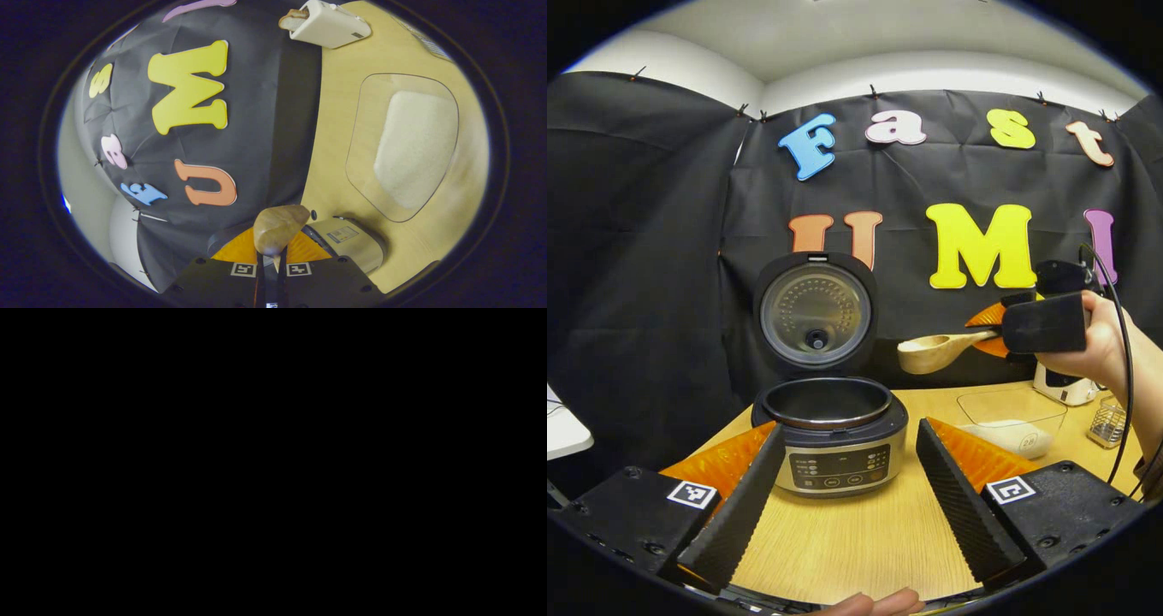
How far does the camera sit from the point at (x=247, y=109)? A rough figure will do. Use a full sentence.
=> The point at (x=247, y=109) sits 499 millimetres from the camera.
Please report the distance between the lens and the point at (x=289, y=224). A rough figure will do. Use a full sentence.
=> In this image, the depth of the point at (x=289, y=224) is roughly 87 millimetres.
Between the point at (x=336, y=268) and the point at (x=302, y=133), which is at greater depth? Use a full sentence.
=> Between the point at (x=302, y=133) and the point at (x=336, y=268), the one that lies farther from the camera is the point at (x=302, y=133).
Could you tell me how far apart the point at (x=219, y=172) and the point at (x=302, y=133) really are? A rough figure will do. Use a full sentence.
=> A straight line from the point at (x=219, y=172) to the point at (x=302, y=133) would be 411 millimetres long.
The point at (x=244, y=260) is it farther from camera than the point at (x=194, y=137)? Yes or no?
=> No.
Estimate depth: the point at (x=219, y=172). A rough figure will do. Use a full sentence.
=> The camera sees the point at (x=219, y=172) at a depth of 628 millimetres.
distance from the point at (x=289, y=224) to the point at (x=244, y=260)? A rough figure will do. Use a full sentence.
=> The vector from the point at (x=289, y=224) to the point at (x=244, y=260) has a length of 41 millimetres.
